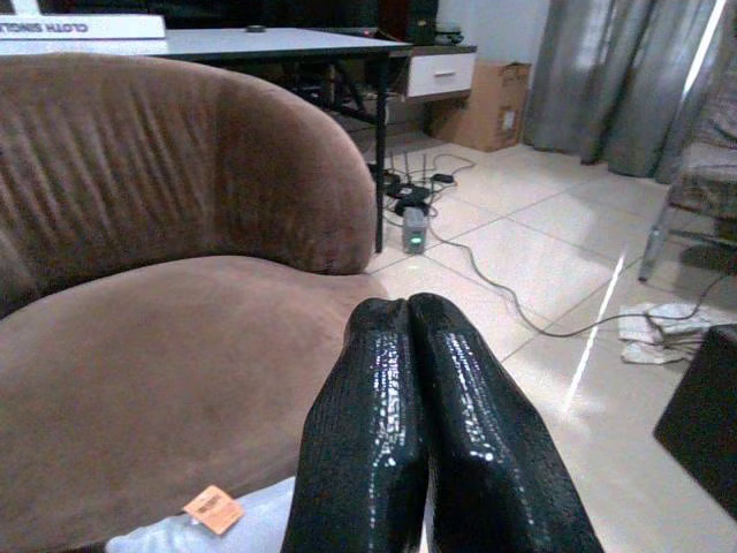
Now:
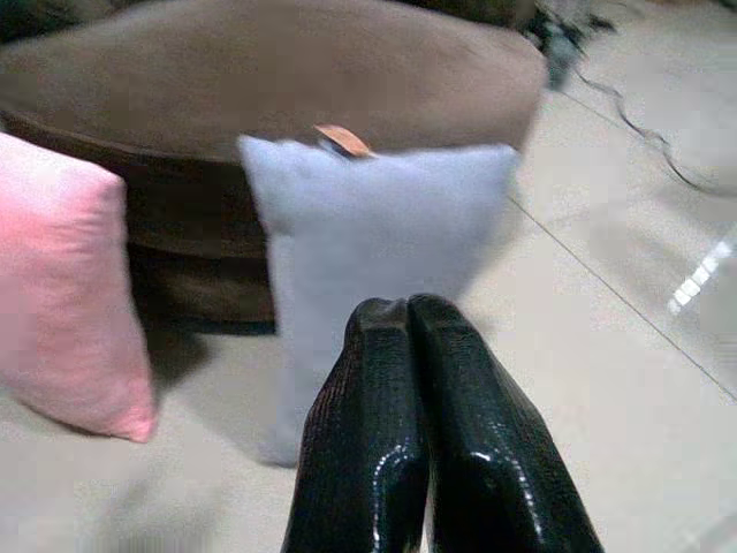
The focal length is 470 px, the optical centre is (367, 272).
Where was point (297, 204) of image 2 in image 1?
out of view
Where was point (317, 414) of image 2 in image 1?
on the gripper
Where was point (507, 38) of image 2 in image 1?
[354, 288]
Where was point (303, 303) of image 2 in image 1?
out of view
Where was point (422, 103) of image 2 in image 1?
[284, 417]
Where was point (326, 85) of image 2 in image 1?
[190, 431]
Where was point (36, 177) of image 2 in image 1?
out of view
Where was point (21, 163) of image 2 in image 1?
out of view
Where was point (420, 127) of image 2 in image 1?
[286, 442]
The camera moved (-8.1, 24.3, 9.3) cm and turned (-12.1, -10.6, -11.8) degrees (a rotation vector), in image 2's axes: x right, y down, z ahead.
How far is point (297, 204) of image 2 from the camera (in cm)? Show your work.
Same point in image 1: out of view, so can't triangulate
Depth by eye ≈ 44.1 cm
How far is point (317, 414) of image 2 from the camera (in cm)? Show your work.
Same point in image 1: it moves with the camera, so can't triangulate
Depth by eye ≈ 6.5 cm
